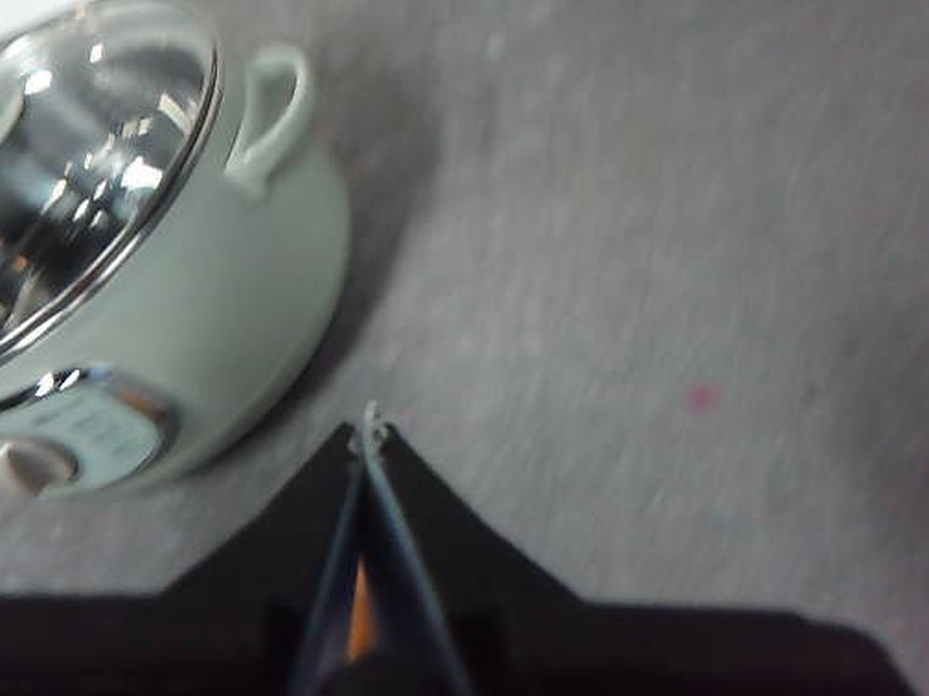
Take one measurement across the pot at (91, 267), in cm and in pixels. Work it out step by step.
Actual span ≈ 22.9 cm
Edges: (22, 38), (146, 481)
Span in the image = √((146 - 22)² + (481 - 38)²) = 460 px
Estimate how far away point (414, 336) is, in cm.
40.6
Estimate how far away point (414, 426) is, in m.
0.38
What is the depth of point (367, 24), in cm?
57.6
